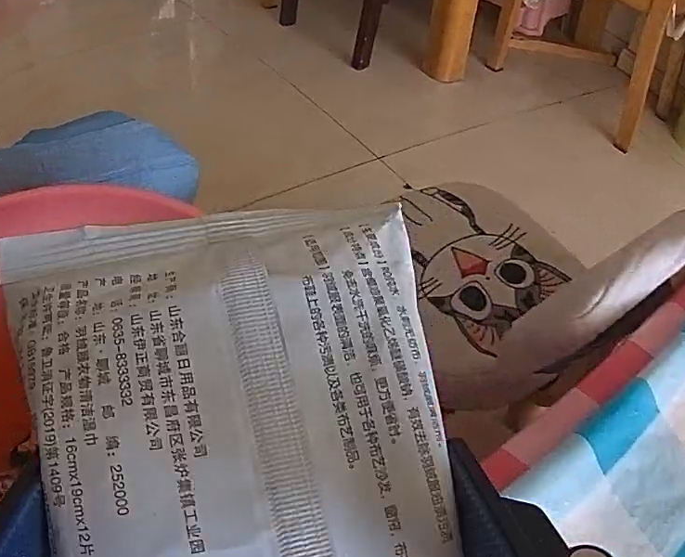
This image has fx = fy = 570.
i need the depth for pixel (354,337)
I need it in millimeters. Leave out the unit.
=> 110
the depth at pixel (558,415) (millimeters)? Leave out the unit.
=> 256
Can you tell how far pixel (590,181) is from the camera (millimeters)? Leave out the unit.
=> 1178
